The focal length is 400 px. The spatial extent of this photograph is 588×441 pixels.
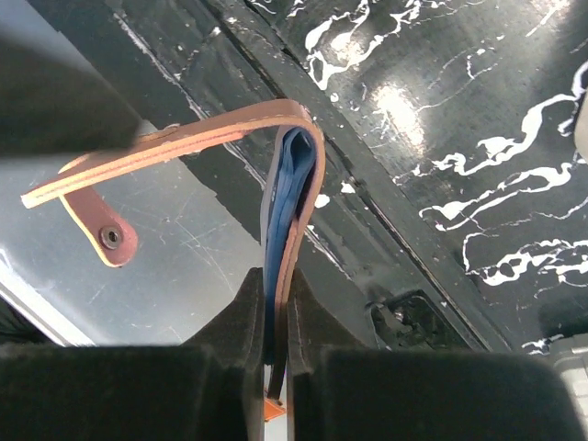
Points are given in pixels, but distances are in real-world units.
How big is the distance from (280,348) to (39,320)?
68.7 centimetres

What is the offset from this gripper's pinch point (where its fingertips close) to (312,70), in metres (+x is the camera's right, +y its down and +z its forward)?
(0.021, -0.138, 0.163)

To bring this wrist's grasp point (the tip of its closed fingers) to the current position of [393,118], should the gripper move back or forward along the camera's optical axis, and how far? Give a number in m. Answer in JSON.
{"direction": "forward", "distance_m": 0.165}

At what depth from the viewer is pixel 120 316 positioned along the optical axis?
0.558 m

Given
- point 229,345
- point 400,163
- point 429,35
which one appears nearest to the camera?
point 229,345

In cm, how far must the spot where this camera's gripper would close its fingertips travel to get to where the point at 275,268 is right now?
4.3

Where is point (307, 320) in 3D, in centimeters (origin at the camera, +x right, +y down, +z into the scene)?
(0.3, 2.3, 9.3)

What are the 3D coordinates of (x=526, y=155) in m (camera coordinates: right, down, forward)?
(0.174, -0.048, 0.301)

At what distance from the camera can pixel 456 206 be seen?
0.336 m

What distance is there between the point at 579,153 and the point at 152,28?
34.0cm

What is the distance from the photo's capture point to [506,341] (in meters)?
0.394

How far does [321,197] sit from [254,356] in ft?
0.997

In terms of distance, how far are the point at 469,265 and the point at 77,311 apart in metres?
0.543

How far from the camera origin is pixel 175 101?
357 mm

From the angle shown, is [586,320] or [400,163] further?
[586,320]

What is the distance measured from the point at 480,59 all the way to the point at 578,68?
0.060 m

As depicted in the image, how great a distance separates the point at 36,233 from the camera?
1.699ft

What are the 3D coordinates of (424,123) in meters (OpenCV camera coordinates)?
(0.101, -0.075, 0.310)

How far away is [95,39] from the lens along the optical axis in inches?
13.72

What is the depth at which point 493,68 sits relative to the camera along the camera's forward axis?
0.912ft

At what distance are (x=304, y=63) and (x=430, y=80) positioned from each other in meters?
0.095

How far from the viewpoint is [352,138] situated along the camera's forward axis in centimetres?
33.4

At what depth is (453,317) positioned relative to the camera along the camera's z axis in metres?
0.397

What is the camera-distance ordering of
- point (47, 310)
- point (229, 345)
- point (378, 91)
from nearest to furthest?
point (229, 345) → point (378, 91) → point (47, 310)

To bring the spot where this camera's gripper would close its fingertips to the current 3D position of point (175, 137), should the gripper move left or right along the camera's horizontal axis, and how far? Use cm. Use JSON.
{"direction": "left", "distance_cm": 2.3}

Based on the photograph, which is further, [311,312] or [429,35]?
[429,35]

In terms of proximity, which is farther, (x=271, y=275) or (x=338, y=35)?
(x=338, y=35)
